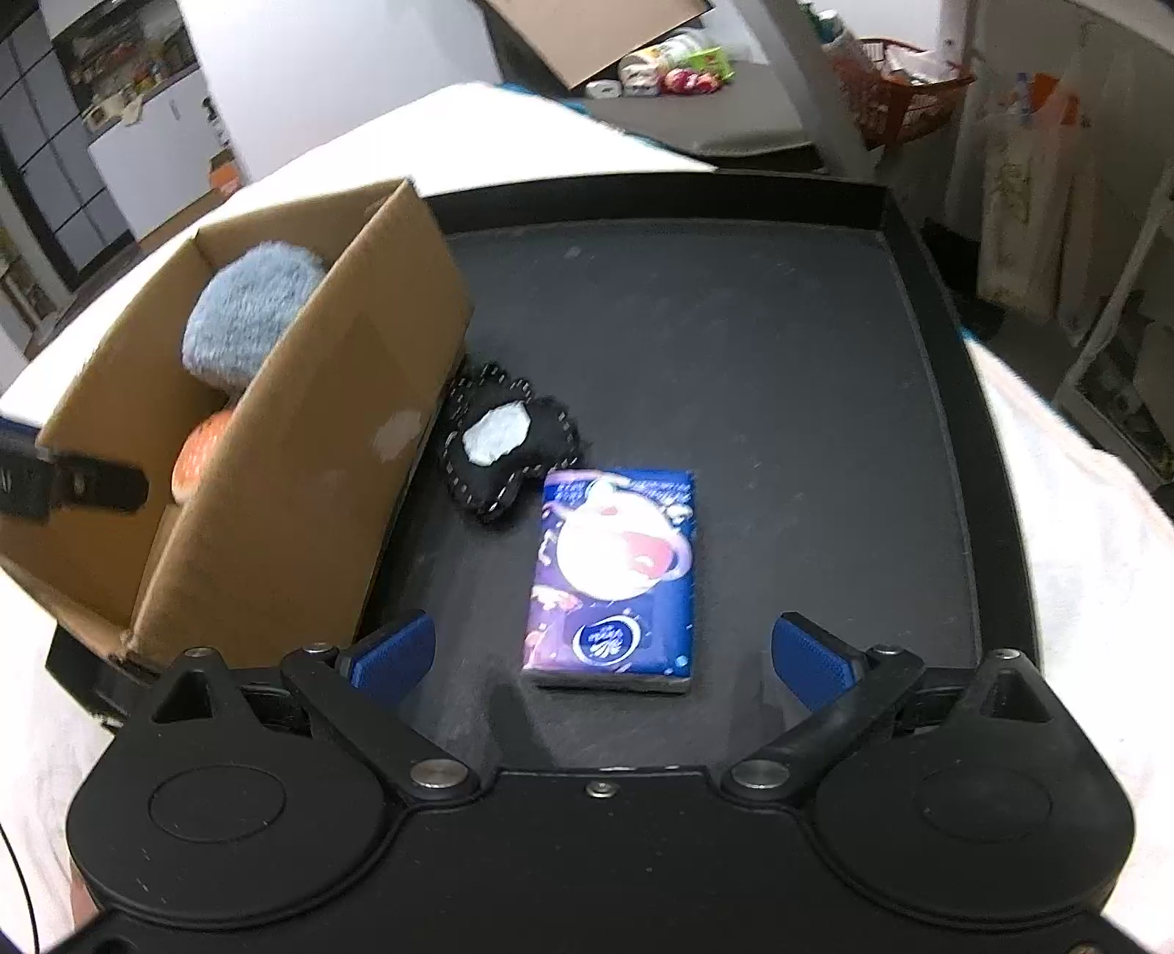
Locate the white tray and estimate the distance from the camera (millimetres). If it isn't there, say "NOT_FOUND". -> NOT_FOUND
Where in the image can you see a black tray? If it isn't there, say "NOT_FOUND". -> (771, 352)
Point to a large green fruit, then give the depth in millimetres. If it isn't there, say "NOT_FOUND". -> NOT_FOUND
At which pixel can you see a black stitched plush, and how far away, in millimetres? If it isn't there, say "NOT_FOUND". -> (507, 439), 208 millimetres
